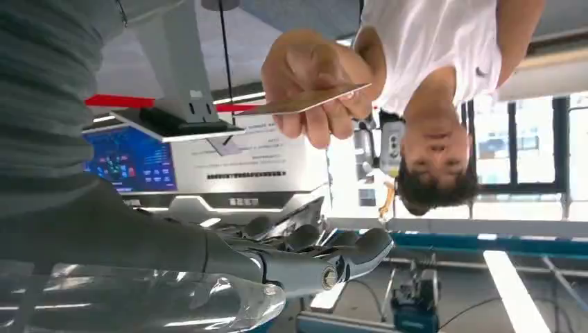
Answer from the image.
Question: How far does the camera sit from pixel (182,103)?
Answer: The depth is 1.20 metres.

